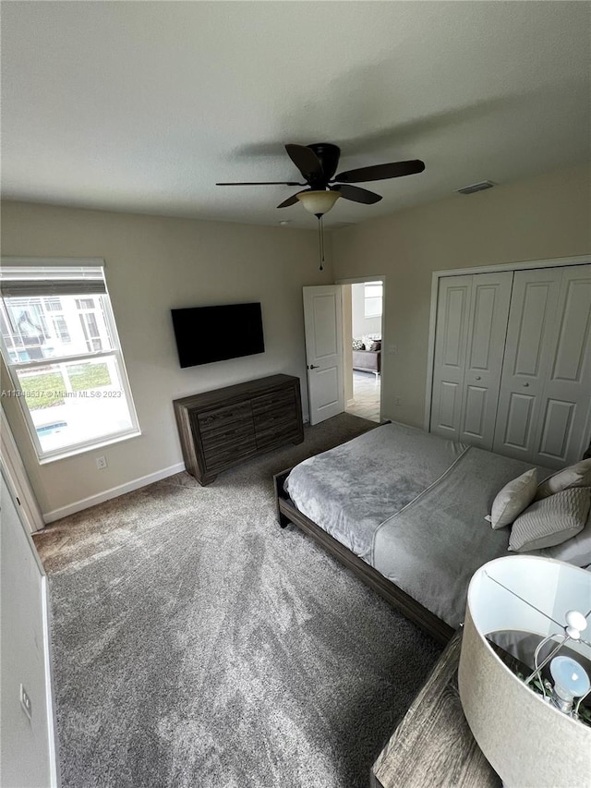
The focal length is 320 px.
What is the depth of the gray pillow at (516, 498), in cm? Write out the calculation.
Edge pixels: (537, 472), (489, 521)
Actual size ~ 38.4 cm
Apparent size = sqrt((537 - 489)**2 + (521 - 472)**2) = 69 px
Distance from the camera = focal length * actual size / apparent size = 320 * 38.4 / 69 = 178.1 cm
